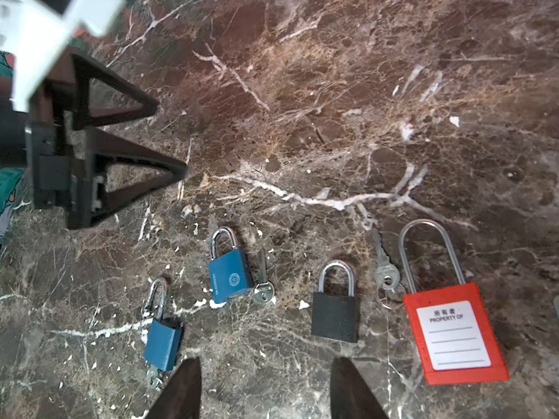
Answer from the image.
[request] If the ringed silver key @ <385, 276> were shoved sideways into the round emblem, which side of the ringed silver key @ <385, 276> would take the hit, left or right, as the camera sees it?
[reply] Left
[request] Which would survive longer if the image were gradually cropped from the right: the ringed silver key @ <385, 276> or the smaller blue padlock @ <163, 339>?
[reply] The smaller blue padlock
[request] Sweeping your eyes across this photo in one direction, from which side, right or left, should you start so that the smaller blue padlock @ <163, 339> is seen before the black padlock @ <334, 315>?
[reply] Left
